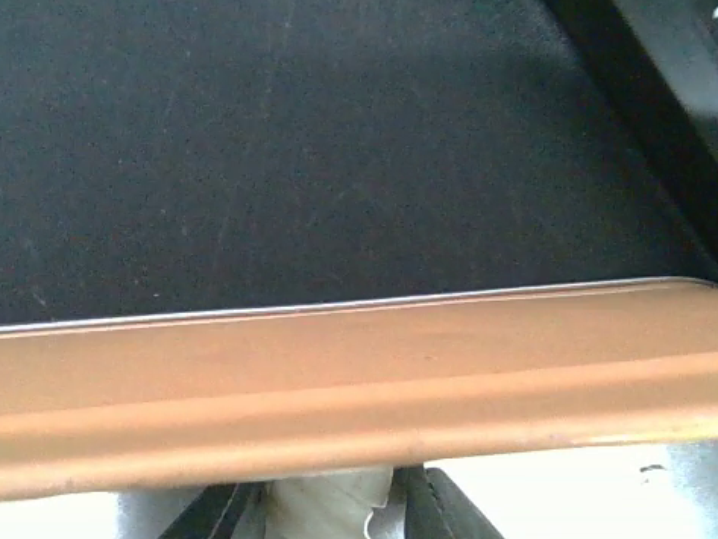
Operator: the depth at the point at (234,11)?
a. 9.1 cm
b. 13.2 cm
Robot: a. 9.1 cm
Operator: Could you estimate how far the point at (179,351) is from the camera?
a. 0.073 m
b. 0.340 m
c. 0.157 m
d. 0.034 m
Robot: a. 0.073 m
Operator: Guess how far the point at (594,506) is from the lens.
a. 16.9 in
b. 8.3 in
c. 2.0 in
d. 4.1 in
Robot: d. 4.1 in
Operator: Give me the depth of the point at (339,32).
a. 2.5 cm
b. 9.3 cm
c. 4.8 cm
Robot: b. 9.3 cm
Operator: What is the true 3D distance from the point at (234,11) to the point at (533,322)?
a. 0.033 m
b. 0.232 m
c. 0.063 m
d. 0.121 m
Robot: c. 0.063 m
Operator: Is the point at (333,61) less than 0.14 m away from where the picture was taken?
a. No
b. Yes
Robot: b. Yes
